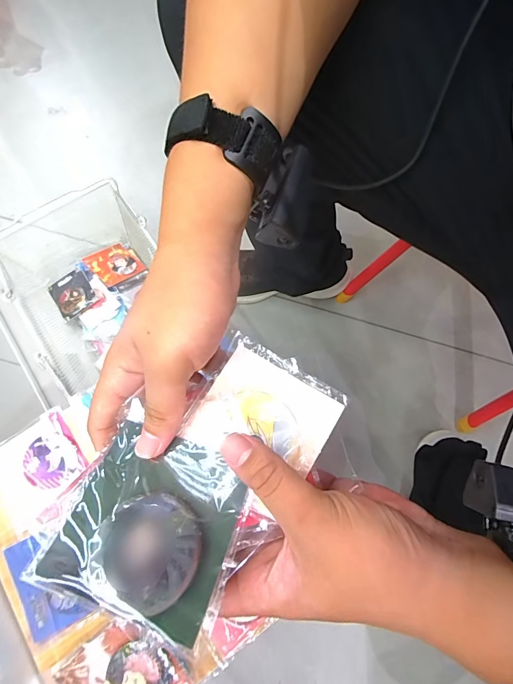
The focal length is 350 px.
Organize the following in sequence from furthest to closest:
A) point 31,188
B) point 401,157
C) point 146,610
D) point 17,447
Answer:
point 31,188, point 17,447, point 401,157, point 146,610

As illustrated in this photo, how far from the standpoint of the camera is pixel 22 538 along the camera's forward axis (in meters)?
0.364

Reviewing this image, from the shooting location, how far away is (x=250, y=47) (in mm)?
203

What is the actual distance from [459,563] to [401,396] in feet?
1.835

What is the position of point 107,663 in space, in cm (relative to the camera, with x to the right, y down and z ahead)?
(-13.6, 29.5, 32.5)

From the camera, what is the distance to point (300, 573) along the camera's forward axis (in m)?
0.178

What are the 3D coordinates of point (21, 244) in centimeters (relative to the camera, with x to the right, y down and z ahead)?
(-49.7, -20.5, 74.9)

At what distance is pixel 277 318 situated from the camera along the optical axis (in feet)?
2.392

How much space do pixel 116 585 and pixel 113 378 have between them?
0.353ft

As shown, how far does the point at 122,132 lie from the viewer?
86.3 centimetres

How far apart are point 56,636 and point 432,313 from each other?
0.772 meters

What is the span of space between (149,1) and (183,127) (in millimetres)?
1202

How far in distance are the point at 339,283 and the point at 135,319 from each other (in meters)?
0.556

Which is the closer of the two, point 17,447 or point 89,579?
point 89,579

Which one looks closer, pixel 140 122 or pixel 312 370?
pixel 312 370

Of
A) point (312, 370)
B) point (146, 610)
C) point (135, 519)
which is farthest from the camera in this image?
point (312, 370)

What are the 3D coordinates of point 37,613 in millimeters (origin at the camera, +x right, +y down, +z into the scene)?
(-214, 265, 346)

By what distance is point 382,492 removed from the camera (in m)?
0.222

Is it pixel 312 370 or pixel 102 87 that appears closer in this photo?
pixel 312 370

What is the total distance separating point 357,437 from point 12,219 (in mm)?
880

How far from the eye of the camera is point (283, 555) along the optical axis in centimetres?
18.9

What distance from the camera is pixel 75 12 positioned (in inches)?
38.49

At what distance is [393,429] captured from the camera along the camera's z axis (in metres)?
0.670
